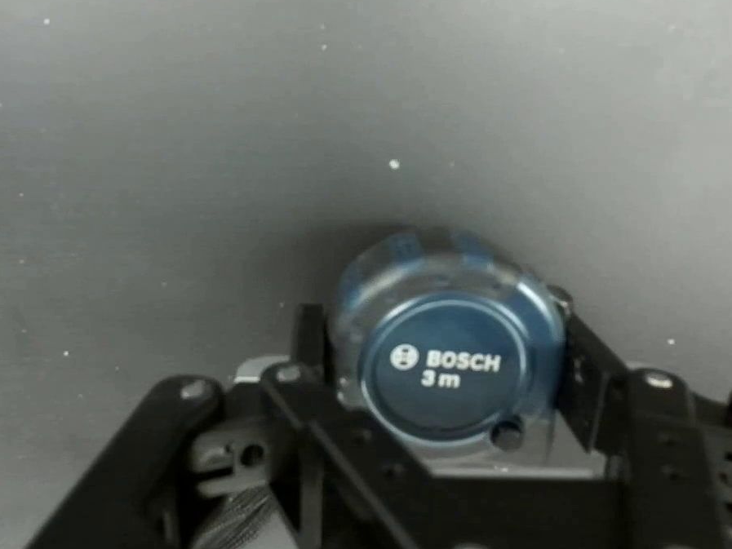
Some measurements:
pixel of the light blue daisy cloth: Light blue daisy cloth not found
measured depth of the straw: No straw in this image
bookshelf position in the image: Bookshelf not visible
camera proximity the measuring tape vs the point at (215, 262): The measuring tape
